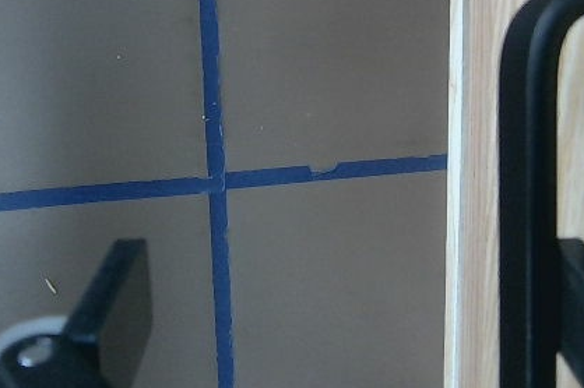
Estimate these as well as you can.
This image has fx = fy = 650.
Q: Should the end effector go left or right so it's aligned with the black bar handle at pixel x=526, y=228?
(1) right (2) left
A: (1) right
